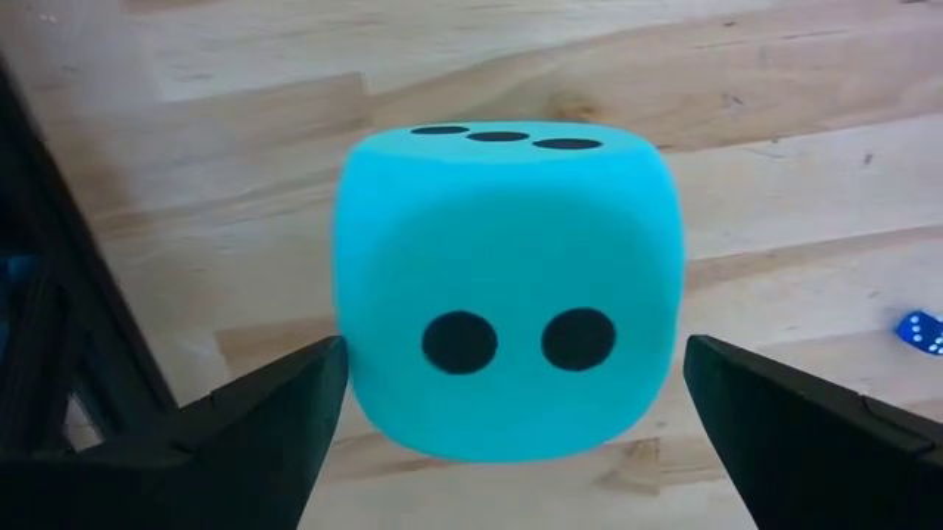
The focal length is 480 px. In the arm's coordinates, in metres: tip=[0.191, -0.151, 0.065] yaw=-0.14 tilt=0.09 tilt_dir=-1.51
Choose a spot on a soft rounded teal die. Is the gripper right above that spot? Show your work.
Soft rounded teal die: pixel (507, 287)
Going straight down, the gripper lands at: (519, 352)
Offset right in the picture ≈ -0.004 m
Offset up in the picture ≈ 0.022 m
Picture right, in the arm's axes = (cos(yaw), sin(yaw)) = (cos(-0.14), sin(-0.14)) = (0.990, -0.140)
Picture up, in the arm's axes = (-sin(yaw), cos(yaw)) = (0.140, 0.990)
Move = offset right × picture right + offset up × picture up = -0.004 × (0.990, -0.140) + 0.022 × (0.140, 0.990) = (-0.001, 0.022) m
Target = tip + move = (0.191, -0.151) + (-0.001, 0.022) = (0.190, -0.129) m
Length of the move = √((-0.001)² + 0.022²) = 0.022 m
Lined up (within 0.02 m)? 0.022 ≥ 0.02, so no
